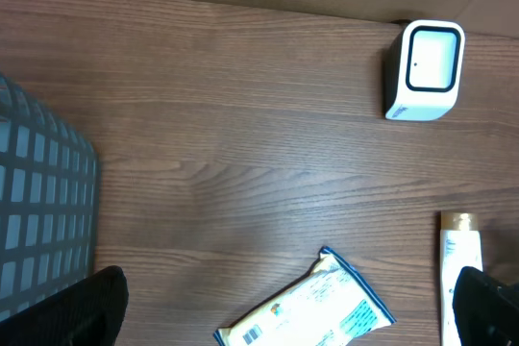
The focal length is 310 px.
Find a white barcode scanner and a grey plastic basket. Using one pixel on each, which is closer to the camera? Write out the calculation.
White barcode scanner: at (423, 59), depth ≈ 41.7 cm
Grey plastic basket: at (37, 158), depth ≈ 26.8 cm
Compare the depths: 26.8 < 41.7
Answer: grey plastic basket
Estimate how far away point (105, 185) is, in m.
0.43
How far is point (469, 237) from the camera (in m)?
0.44
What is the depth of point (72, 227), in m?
0.33
